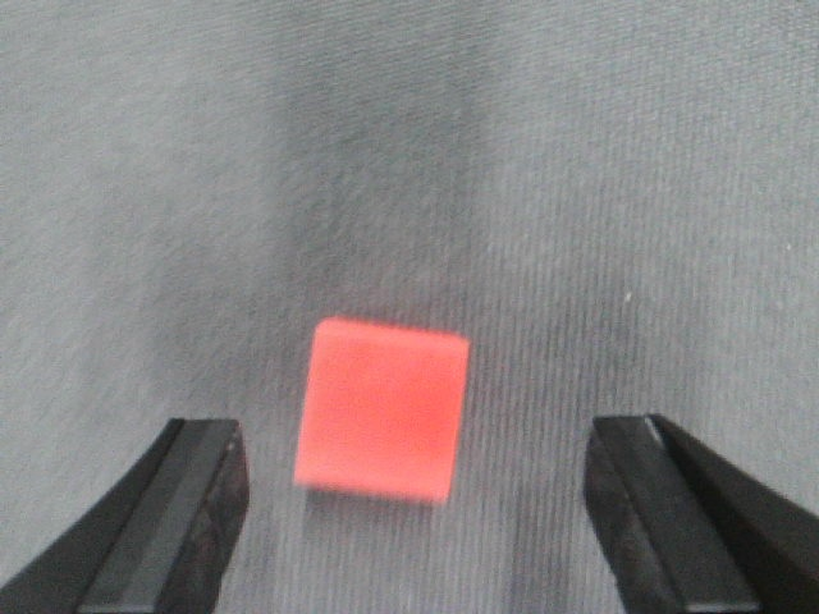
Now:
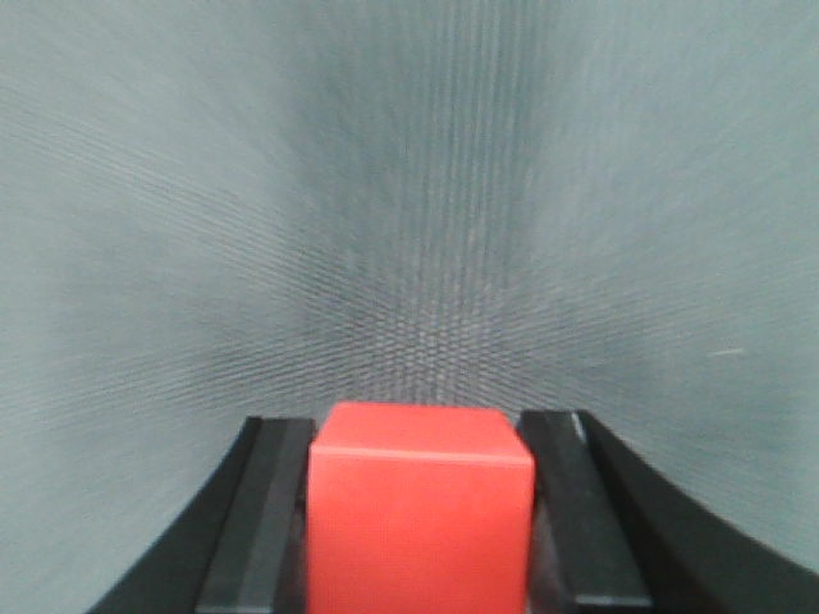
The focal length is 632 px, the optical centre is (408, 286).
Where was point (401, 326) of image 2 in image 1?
[366, 274]
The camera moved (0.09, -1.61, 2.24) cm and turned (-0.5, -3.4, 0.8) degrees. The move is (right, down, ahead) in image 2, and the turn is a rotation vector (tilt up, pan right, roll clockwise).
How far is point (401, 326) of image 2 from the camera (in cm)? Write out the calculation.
In image 1: (366, 274)
Lens distortion: small
With the camera's turn undone = (366, 274) rotated by (0.5, 3.4, -0.8) degrees = (403, 269)
Parallax in y = 269 − 326 = -57 px
Pixels from centre = 269 − 286 = -17 px
Depth = (focal length × move down − pixels from centre × move ahead) ÷ parallax = (632 × (-1.61) − (-17) × 2.24) ÷ (-57) = (-1017.52 − (-38.08)) ÷ (-57) = -979.44 ÷ (-57) = 17.2 cm
